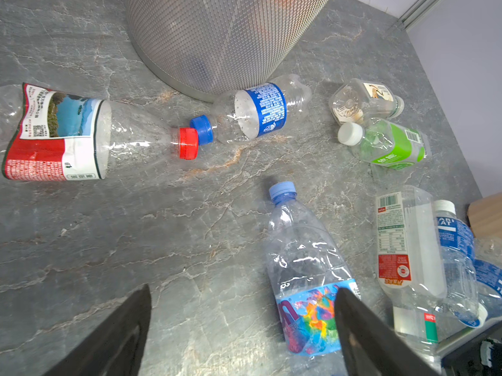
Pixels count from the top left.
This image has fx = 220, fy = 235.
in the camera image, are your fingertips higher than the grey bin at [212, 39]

no

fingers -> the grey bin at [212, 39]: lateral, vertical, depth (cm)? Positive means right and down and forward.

[-2.1, -10.5, 18.6]

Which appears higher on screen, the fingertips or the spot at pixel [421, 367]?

the fingertips

